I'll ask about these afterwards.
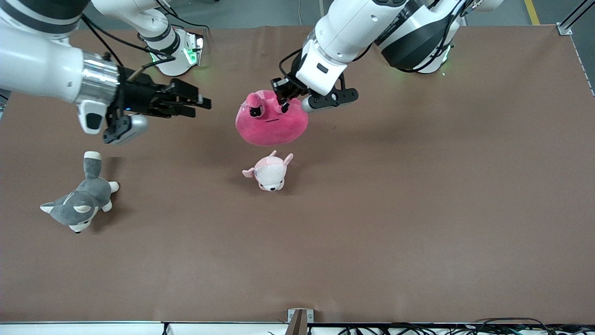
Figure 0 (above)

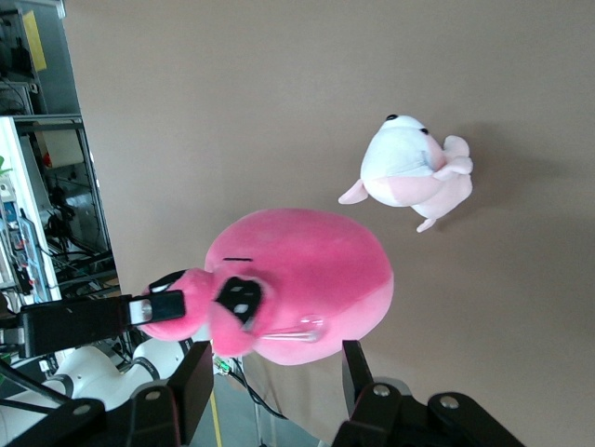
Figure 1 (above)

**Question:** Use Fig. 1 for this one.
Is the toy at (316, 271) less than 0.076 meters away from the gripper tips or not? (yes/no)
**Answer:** No.

